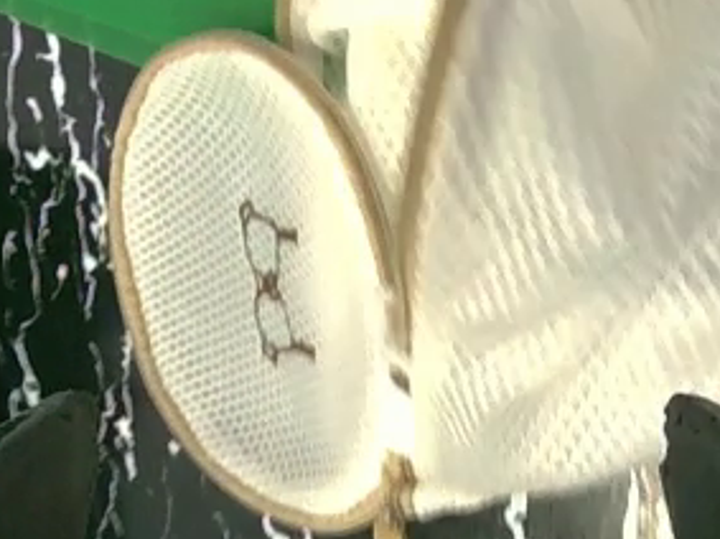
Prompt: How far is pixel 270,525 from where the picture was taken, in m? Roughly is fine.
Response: 0.37 m

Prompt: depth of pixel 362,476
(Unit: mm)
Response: 299 mm

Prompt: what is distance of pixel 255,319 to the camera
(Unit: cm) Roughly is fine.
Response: 34 cm

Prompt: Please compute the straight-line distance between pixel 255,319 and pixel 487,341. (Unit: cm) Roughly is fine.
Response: 14 cm

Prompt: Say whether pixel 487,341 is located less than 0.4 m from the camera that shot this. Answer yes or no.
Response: yes

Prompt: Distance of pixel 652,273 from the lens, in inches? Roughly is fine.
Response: 8 in

